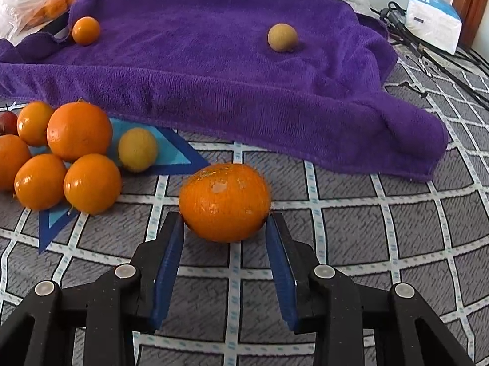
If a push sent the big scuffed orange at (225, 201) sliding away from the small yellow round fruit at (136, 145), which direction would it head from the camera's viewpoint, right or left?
right
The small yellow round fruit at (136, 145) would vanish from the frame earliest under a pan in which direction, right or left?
right
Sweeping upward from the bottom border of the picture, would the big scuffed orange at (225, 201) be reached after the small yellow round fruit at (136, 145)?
no
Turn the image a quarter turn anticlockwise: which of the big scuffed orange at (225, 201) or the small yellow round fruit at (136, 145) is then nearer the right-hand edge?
the big scuffed orange
